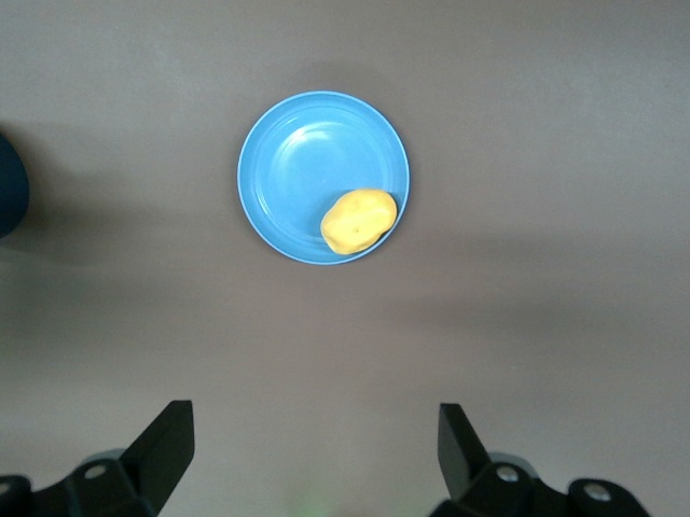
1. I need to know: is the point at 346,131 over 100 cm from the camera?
No
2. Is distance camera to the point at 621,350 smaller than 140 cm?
Yes
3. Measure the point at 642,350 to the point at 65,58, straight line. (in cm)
81.1 cm
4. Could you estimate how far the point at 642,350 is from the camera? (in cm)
56.2 cm
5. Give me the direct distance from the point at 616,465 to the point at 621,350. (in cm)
19.0 cm
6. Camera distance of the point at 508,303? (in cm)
54.6 cm
